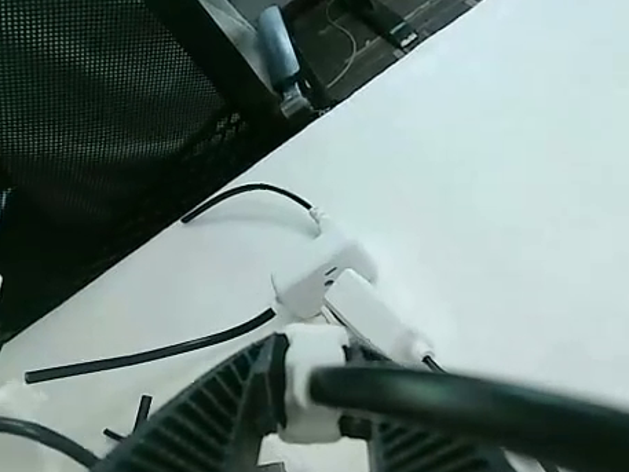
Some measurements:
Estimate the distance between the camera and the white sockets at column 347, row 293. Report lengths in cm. Approximately 29.5 centimeters.
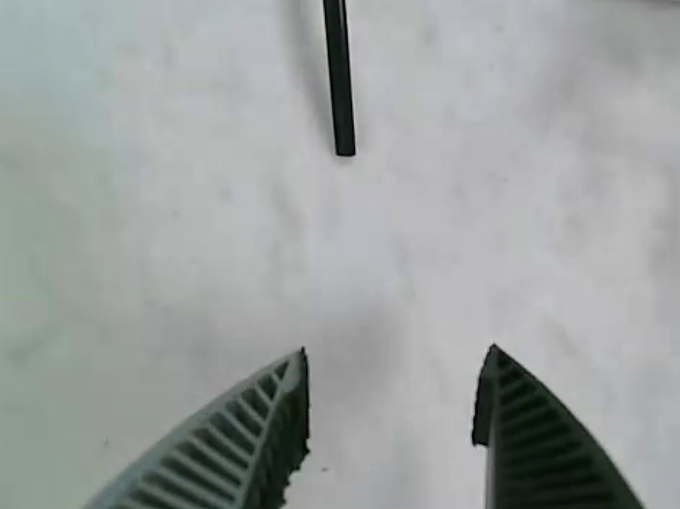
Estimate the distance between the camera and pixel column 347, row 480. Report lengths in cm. Approximately 15.6 centimeters.
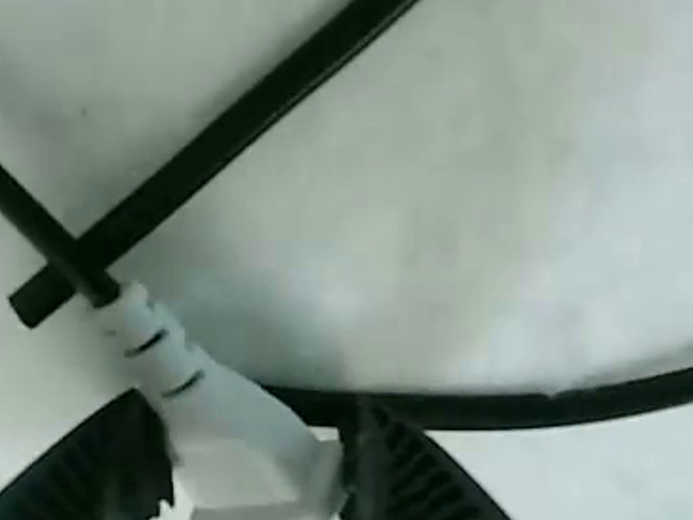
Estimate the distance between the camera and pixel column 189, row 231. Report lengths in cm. Approximately 11.5 centimeters.
